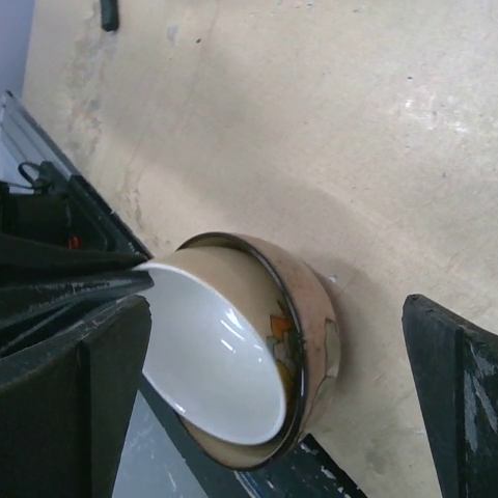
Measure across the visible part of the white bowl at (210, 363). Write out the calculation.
True span ≈ 10.0 cm
Opposite edges: (206, 248), (219, 437)
Apparent span = sqrt((219 - 206)^2 + (437 - 248)^2) = 189 px
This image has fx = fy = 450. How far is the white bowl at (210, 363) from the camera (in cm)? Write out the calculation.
Depth = focal length * true span / apparent span = 450 * 10.0 / 189 = 23.8 cm
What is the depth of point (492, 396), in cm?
8.8
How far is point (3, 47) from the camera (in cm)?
61.8
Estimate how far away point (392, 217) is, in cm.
24.2
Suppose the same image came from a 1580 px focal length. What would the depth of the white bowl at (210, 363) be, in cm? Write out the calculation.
Depth = focal length * true span / apparent span = 1580 * 10.0 / 189 = 83.6 cm
